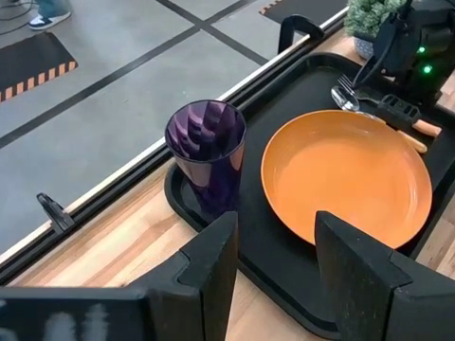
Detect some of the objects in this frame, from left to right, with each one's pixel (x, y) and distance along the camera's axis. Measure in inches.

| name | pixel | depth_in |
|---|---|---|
| purple cup | [206, 138] | 15.0 |
| spoon | [343, 98] | 23.0 |
| orange plate | [356, 169] | 19.8 |

